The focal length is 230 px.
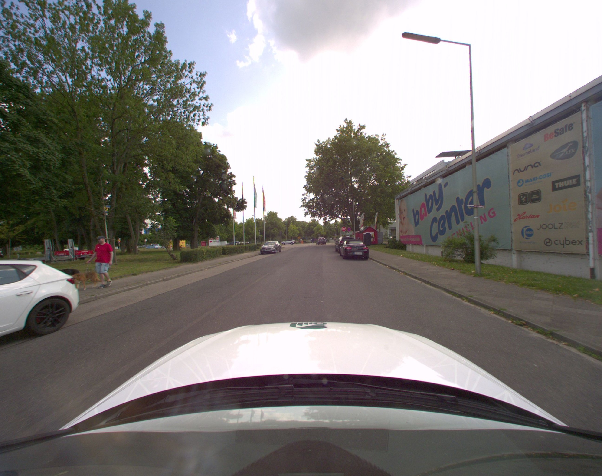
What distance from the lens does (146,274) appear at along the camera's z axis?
37.9ft

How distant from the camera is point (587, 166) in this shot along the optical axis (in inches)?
362

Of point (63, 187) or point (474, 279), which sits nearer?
point (474, 279)

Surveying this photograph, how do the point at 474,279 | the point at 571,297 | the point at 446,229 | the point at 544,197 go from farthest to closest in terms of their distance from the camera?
the point at 446,229
the point at 544,197
the point at 474,279
the point at 571,297

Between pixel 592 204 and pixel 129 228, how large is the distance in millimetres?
42173

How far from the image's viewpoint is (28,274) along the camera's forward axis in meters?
4.04

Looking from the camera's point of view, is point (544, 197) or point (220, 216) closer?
point (544, 197)

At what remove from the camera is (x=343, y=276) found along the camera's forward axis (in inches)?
347

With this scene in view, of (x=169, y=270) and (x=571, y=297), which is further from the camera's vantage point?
(x=169, y=270)

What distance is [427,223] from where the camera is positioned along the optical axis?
23.3 metres

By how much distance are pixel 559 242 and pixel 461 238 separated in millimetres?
3793

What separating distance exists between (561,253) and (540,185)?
336 cm

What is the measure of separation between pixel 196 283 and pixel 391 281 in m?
7.23

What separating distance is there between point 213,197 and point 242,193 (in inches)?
308

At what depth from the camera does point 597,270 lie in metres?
9.11

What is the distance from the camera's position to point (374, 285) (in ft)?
23.3

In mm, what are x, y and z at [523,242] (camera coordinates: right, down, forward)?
(11961, 306, 12357)

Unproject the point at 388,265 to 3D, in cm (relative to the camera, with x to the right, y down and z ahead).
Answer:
(446, 154, 1206)

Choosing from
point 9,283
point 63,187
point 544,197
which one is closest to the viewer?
point 9,283

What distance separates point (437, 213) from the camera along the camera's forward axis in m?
21.2

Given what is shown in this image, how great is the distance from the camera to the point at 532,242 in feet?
38.7

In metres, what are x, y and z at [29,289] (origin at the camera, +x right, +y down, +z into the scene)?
(-4.83, 0.92, 3.95)

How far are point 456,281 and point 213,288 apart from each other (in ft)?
26.0
